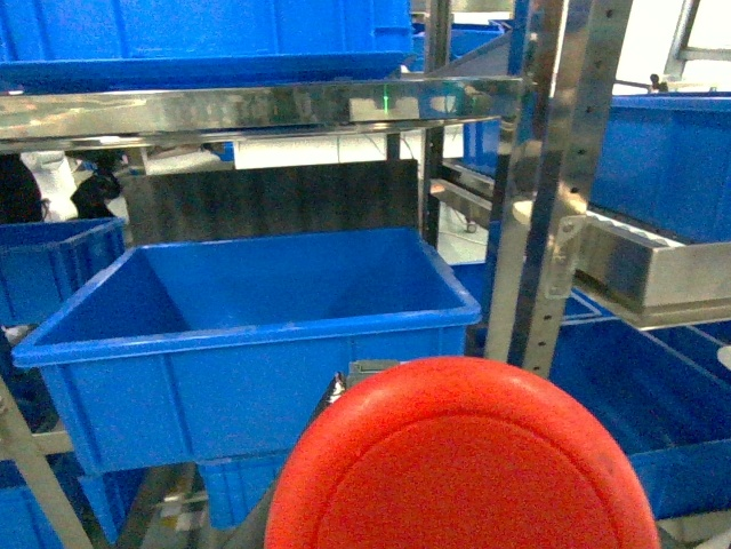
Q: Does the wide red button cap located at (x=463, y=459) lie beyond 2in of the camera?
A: Yes.
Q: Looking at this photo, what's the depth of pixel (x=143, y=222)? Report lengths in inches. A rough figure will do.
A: ~30in.
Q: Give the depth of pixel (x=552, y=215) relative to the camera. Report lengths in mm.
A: ~607mm.
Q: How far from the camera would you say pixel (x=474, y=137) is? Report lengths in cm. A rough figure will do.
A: ~123cm.
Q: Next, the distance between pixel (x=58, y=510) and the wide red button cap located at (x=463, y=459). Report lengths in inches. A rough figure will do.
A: ~33in.
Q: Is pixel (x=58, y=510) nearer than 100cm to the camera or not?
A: Yes.
